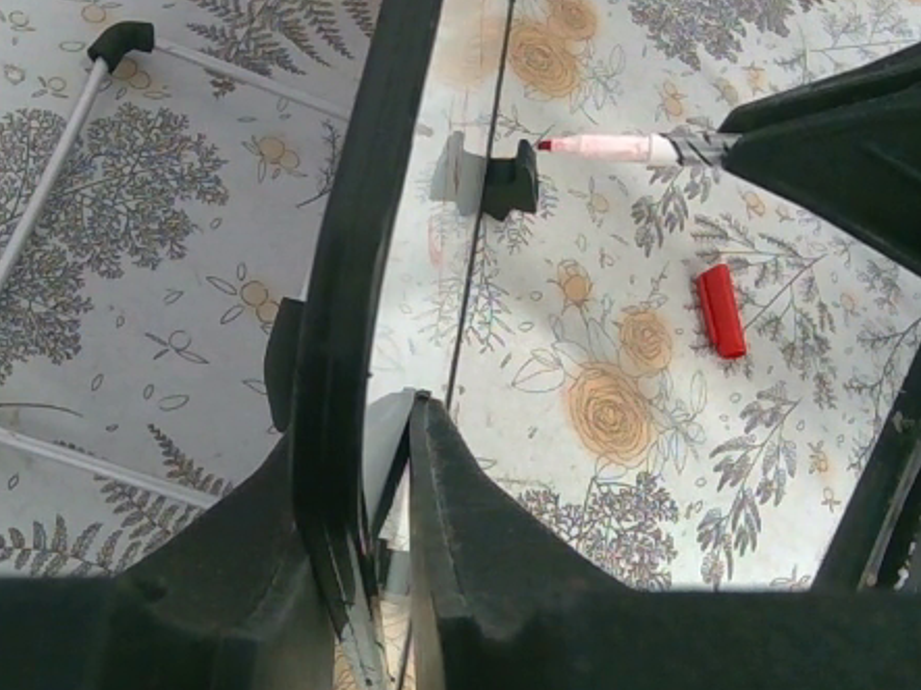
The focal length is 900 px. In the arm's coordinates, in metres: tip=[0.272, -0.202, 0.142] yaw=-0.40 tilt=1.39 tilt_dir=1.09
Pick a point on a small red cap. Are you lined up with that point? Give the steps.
Small red cap: at (718, 281)
Going straight down, the gripper lands at: (198, 571)
Gap right in the image: about 0.211 m
Gap up in the image: about 0.140 m
Image right, in the arm's axes = (cos(yaw), sin(yaw)) = (cos(-0.40), sin(-0.40)) = (0.921, -0.389)
Image up, in the arm's axes = (-sin(yaw), cos(yaw)) = (0.389, 0.921)
Move = gap right * image right + gap up * image up = 0.211 * (0.921, -0.389) + 0.140 * (0.389, 0.921) = (0.249, 0.047) m
New position = tip + move = (0.272, -0.202) + (0.249, 0.047) = (0.521, -0.155) m
Distance to move = sqrt(0.249^2 + 0.047^2) = 0.253 m
Lined up (within 0.02 m)? 0.253 >= 0.02, so no
